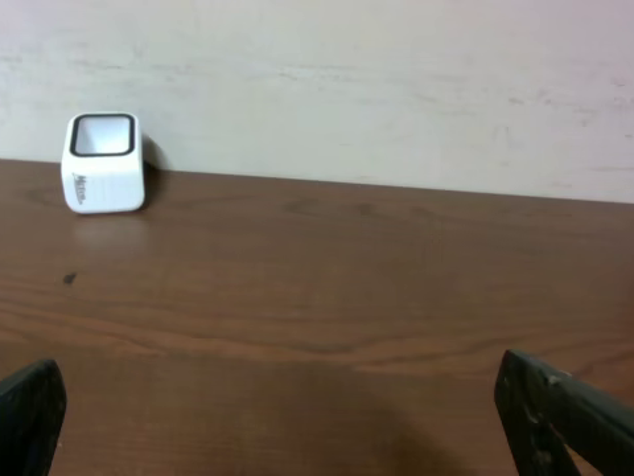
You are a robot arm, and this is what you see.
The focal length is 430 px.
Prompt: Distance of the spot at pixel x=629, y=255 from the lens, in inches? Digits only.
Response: 20.4

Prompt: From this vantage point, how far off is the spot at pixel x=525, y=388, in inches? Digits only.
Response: 3.4

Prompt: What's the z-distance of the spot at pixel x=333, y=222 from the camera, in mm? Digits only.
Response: 514

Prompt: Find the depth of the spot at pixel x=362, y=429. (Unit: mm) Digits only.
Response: 279

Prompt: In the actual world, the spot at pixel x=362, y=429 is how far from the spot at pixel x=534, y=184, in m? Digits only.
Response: 0.490

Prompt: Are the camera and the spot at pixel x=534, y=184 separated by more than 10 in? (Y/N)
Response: Y

